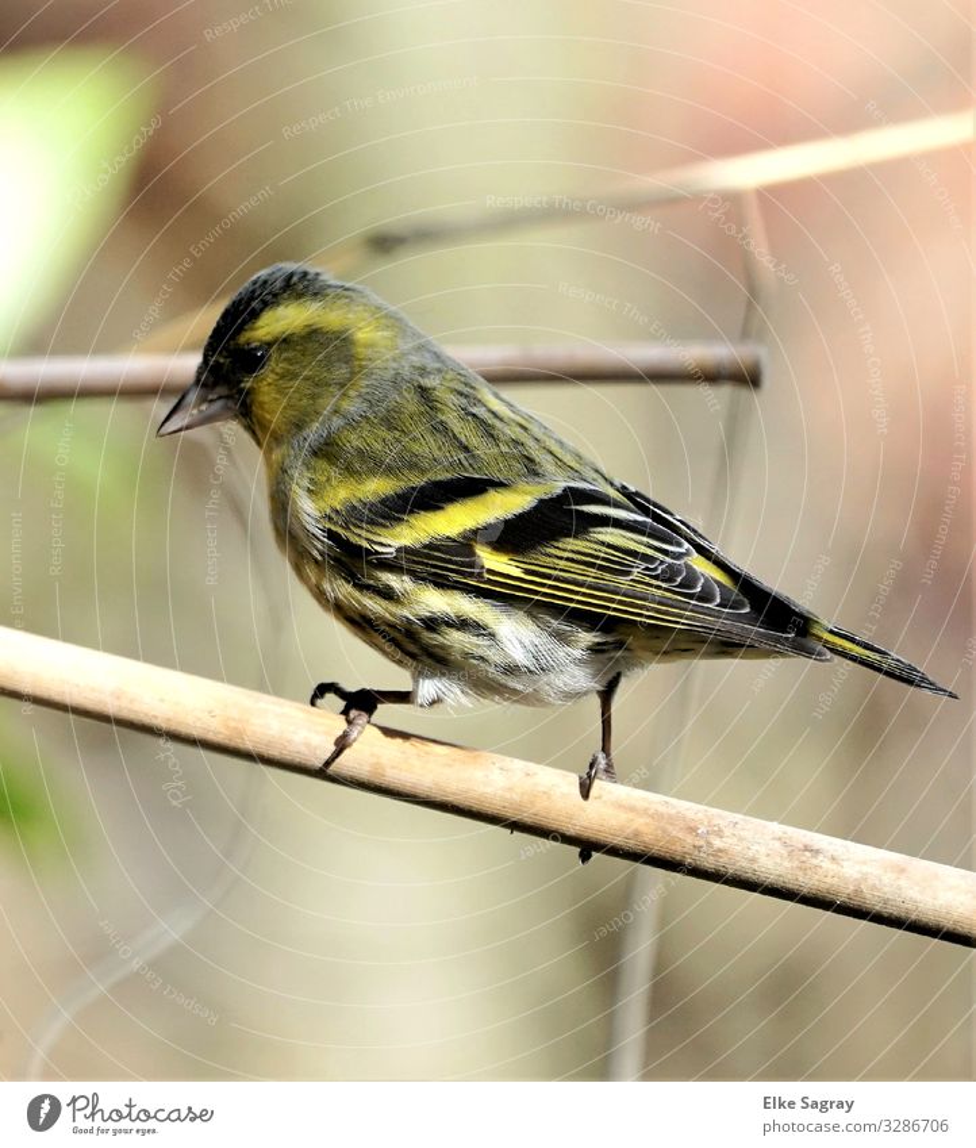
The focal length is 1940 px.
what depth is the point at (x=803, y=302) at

~29.4 centimetres.

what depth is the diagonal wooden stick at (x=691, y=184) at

~28.5 centimetres.

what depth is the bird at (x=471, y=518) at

~27.0 centimetres.

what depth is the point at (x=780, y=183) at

~29.2 centimetres.

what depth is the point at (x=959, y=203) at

~30.8 centimetres.

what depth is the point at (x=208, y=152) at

~26.4 centimetres.

